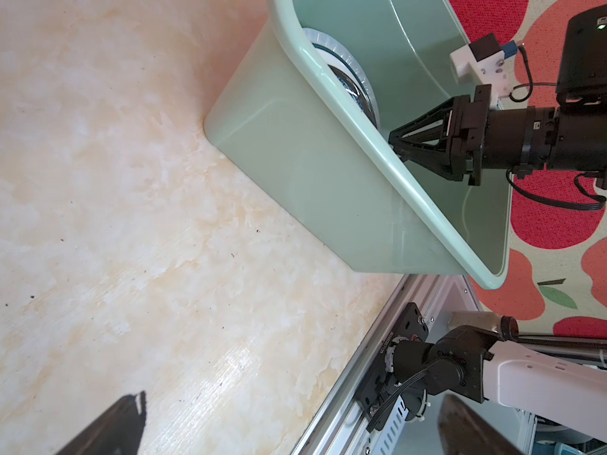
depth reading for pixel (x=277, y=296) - 38.1 cm
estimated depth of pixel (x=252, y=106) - 26.8 cm
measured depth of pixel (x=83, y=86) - 28.4 cm
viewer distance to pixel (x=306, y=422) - 37.8 cm
